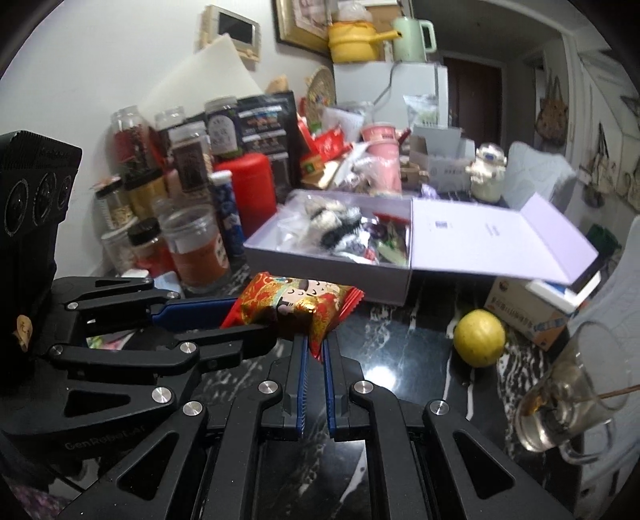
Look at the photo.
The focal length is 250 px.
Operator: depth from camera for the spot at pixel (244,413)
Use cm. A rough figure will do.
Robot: About 6 cm.
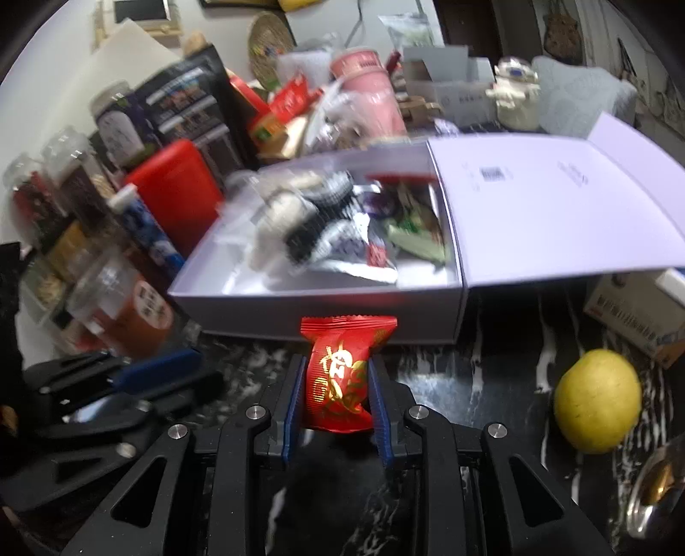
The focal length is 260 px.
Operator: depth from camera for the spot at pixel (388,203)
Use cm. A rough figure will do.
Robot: About 21 cm.
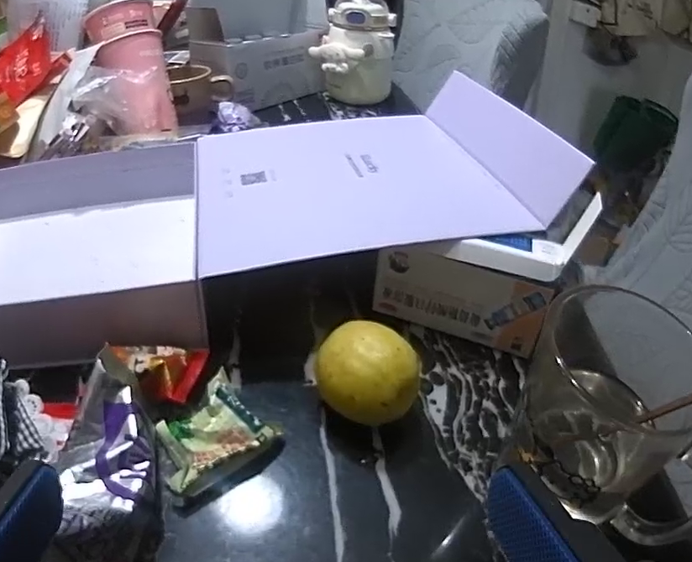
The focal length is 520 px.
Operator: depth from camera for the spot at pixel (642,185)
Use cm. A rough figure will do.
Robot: About 183 cm.
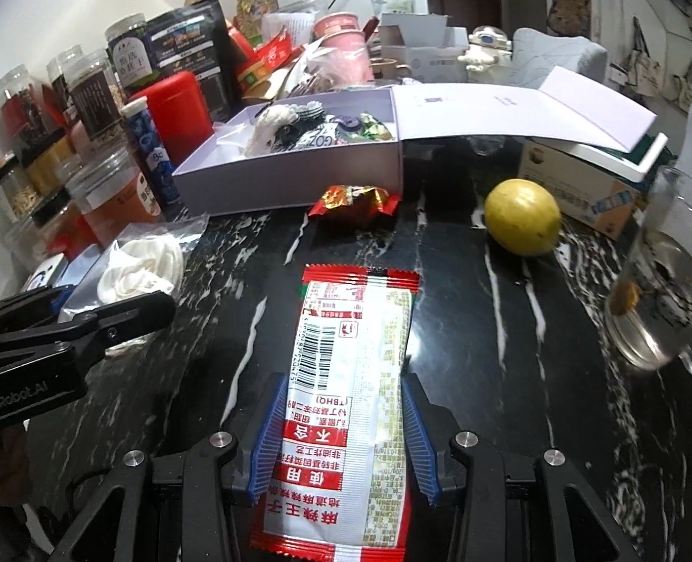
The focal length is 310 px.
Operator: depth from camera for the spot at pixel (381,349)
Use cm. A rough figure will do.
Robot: About 13 cm.
